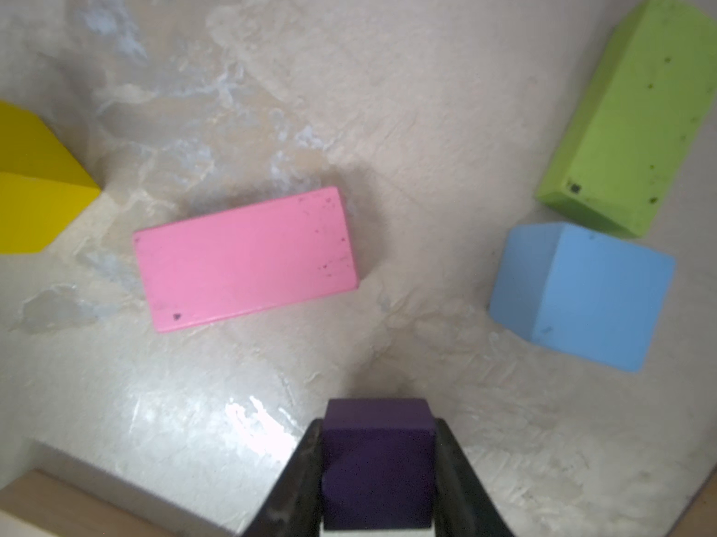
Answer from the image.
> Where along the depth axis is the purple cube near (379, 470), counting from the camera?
Approximately 8.7 cm.
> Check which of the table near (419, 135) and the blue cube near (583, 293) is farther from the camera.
The table.
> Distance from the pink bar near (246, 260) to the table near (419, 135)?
Approximately 6.7 cm.
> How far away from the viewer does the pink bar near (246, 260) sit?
Approximately 9.3 cm.
